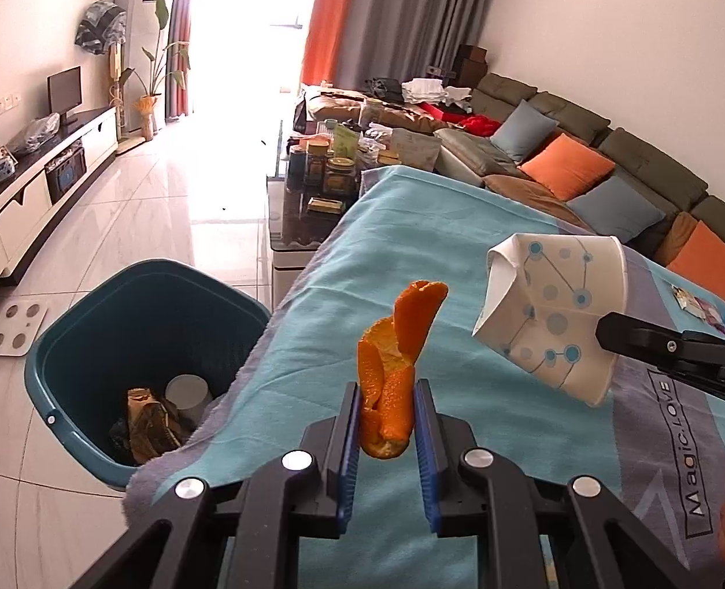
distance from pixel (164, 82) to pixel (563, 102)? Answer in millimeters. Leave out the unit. 3327
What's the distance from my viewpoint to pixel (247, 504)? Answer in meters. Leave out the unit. 0.063
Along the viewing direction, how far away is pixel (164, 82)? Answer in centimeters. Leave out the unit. 248.6
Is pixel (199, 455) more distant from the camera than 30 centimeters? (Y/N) N
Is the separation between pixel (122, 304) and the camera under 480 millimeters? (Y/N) Y
